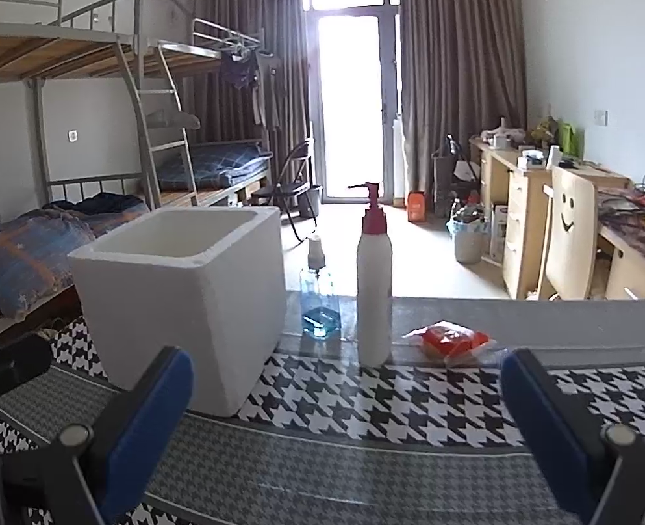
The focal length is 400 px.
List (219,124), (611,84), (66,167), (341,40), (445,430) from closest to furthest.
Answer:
(445,430)
(611,84)
(66,167)
(341,40)
(219,124)

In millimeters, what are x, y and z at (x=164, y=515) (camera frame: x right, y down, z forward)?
(-125, 197, 247)

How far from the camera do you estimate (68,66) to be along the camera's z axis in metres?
1.85

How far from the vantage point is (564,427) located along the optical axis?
0.226 feet

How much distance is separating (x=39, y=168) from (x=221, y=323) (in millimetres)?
2671

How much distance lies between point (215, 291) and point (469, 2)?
386.1 centimetres

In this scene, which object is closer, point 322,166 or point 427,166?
point 427,166

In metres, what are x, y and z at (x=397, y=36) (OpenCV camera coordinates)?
(0.708, -2.171, 3.357)

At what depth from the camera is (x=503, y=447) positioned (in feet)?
0.96

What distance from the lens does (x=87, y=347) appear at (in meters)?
0.47

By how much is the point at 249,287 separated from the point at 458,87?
3588mm

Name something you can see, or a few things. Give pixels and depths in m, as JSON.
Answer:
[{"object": "red packet", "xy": [449, 341], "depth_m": 0.418}, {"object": "foam box", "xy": [189, 292], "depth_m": 0.303}, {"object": "pump bottle", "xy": [375, 292], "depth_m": 0.393}]

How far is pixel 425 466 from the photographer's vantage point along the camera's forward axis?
29.0 centimetres

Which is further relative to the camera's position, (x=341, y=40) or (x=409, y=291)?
(x=341, y=40)

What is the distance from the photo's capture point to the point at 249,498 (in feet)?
0.88

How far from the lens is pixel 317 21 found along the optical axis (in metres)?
3.48

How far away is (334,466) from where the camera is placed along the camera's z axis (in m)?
0.30

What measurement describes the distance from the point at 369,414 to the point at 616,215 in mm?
981
